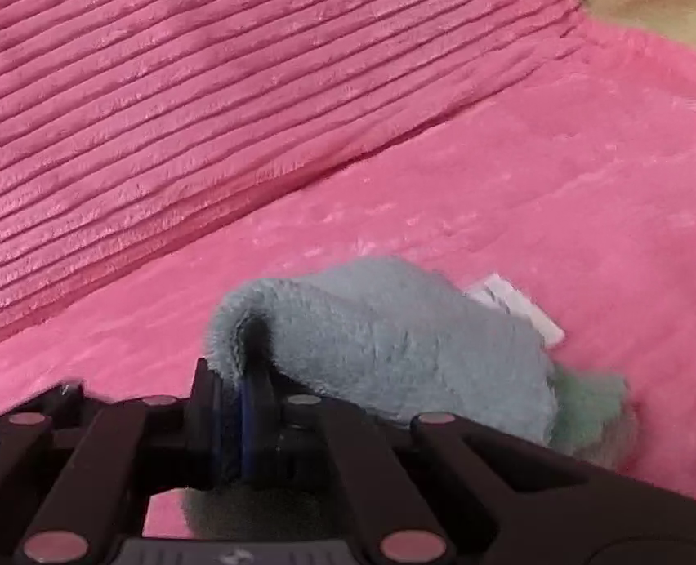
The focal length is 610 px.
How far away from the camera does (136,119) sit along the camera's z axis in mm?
436

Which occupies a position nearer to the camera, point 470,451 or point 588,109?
point 470,451

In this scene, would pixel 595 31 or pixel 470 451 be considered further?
pixel 595 31

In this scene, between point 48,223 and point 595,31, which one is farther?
point 595,31

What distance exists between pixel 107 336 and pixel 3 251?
4.75 inches

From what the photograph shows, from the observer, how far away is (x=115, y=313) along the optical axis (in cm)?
42.9

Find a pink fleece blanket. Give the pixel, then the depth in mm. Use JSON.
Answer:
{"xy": [617, 234], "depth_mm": 300}

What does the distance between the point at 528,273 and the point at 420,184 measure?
0.146 metres

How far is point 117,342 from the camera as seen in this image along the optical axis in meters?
0.395

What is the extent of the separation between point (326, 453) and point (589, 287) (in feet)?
0.745

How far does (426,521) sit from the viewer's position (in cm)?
6.6

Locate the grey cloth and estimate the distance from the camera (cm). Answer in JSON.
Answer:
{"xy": [381, 349], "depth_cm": 13.0}

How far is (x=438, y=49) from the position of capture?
49.8cm

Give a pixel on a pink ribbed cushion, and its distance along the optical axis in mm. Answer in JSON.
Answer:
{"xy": [103, 46], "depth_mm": 416}

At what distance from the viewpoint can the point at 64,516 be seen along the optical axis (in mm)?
59

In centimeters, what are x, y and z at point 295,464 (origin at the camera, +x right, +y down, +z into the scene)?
(-0.8, 2.9, 9.3)

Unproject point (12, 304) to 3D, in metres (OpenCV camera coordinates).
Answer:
(-0.270, 0.022, 0.441)

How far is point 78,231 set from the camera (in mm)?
443

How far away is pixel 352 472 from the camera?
7.5 cm

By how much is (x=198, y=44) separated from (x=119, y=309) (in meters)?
0.214
